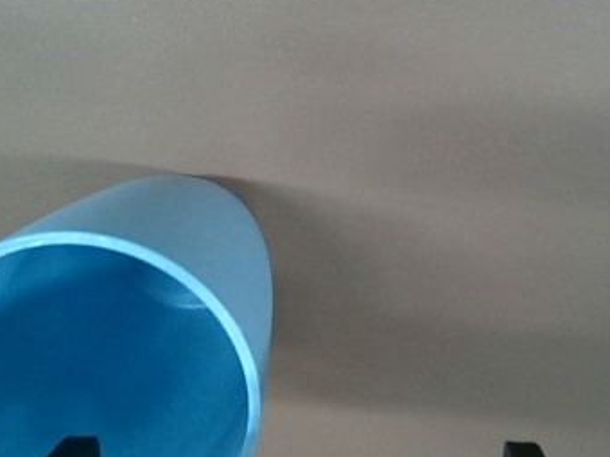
As far as I can tell, point (289, 76) is 0.236 m from the camera.
How much farther point (65, 40) is than point (115, 438) from the camera: 0.038 m.
Given point (280, 321) and the cup at (106, 373), the farther one from the lens is point (280, 321).
The camera depth at point (244, 393) is 0.199 m.
From where the picture was taken, point (390, 171) is about 0.243 m away.
Point (70, 158) appears at a camera distance of 0.249 m.
The distance from point (65, 40) to the cup at (106, 373) is 0.111 m.
